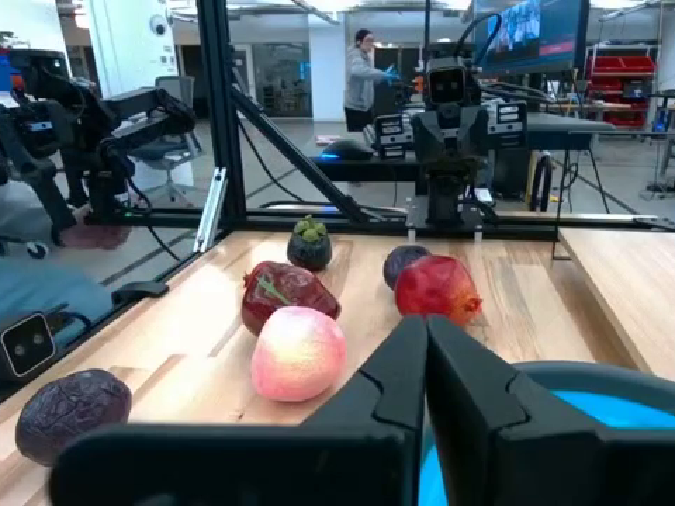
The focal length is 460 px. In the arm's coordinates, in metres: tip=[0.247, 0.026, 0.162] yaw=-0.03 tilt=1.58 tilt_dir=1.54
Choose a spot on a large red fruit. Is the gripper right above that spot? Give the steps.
Large red fruit: pixel (435, 290)
Going straight down, the gripper lands: below the image
Offset right in the image ≈ 0.038 m
Offset up in the image ≈ 0.301 m
Image right, in the arm's axes = (cos(yaw), sin(yaw)) = (cos(-0.03), sin(-0.03)) = (1.000, -0.030)
Image up, in the arm's axes = (-sin(yaw), cos(yaw)) = (0.030, 1.000)
Move = offset right * image right + offset up * image up = 0.038 * (1.000, -0.030) + 0.301 * (0.030, 1.000) = (0.047, 0.300) m
Goal = tip + move = (0.247, 0.026) + (0.047, 0.300) = (0.294, 0.326) m
Length of the move = sqrt(0.047^2 + 0.300^2) = 0.304 m
Lined up (within 0.02 m)? 0.304 >= 0.02, so no
